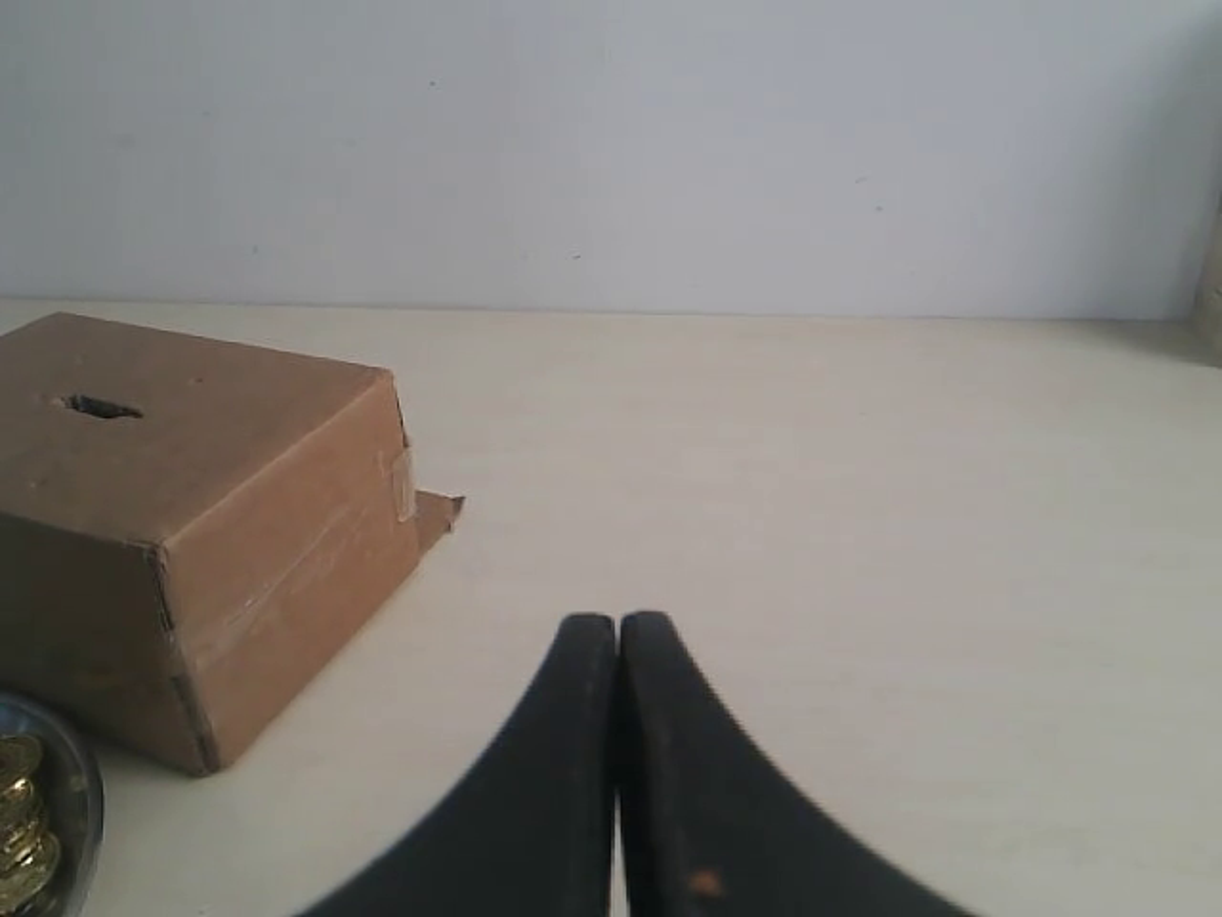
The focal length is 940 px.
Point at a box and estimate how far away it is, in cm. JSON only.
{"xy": [193, 526], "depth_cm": 30.5}
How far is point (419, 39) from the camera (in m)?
0.616
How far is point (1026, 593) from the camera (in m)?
0.423
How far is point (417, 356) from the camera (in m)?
0.643
